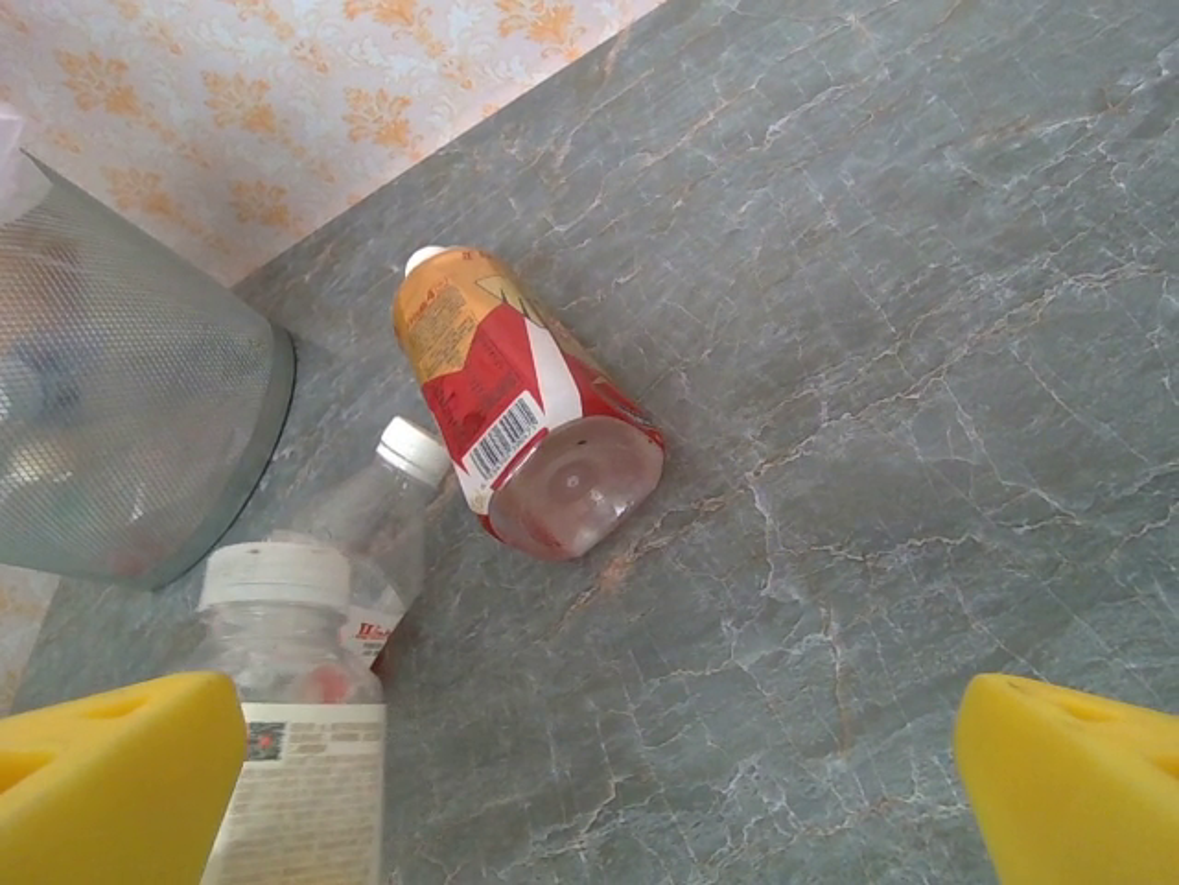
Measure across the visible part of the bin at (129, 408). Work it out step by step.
Physical size ≈ 22.5 cm
Opposite edges: (147, 236), (147, 589)
Size in pixels = 589 − 236 = 353 px
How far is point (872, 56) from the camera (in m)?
0.307
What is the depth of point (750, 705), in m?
0.221
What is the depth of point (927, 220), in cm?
25.8
